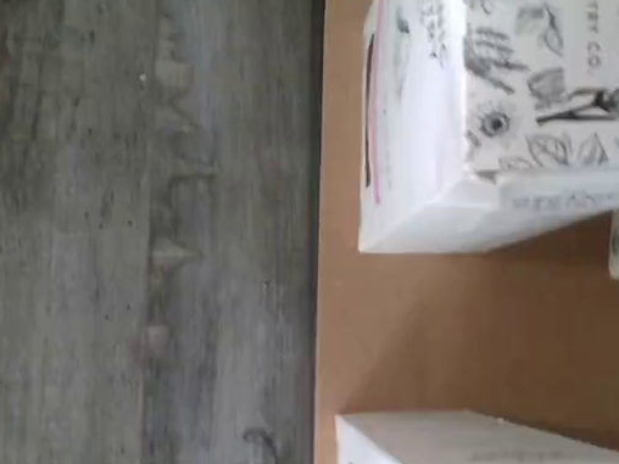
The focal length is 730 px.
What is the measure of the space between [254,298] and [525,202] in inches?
9.60

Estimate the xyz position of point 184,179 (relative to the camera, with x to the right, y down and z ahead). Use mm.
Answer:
(-74, -31, 432)

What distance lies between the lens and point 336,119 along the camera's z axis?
0.38 meters

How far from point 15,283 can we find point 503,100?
0.32 metres

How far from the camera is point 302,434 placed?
1.376ft

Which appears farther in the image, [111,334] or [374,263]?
[111,334]

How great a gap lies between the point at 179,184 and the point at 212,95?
0.190ft

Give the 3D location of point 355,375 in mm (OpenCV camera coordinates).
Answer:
(22, 70, 356)

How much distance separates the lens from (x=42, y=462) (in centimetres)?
40.2

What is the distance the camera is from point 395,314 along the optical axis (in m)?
0.36

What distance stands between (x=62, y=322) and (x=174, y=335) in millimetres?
63

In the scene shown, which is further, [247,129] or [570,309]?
[247,129]

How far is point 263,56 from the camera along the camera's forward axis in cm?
44.8

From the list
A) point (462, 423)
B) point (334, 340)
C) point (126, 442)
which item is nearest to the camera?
point (462, 423)

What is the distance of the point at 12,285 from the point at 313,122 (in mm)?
198

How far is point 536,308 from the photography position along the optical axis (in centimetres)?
36.6

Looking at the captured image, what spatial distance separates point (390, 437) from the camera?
0.25 meters

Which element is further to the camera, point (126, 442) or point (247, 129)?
point (247, 129)

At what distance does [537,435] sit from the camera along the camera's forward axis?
24.3cm

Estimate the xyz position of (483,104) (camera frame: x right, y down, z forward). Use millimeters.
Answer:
(44, -32, 187)

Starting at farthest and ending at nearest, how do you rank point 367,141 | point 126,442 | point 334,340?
1. point 126,442
2. point 334,340
3. point 367,141

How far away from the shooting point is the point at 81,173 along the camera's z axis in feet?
1.40

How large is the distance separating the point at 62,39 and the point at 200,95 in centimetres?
8.7
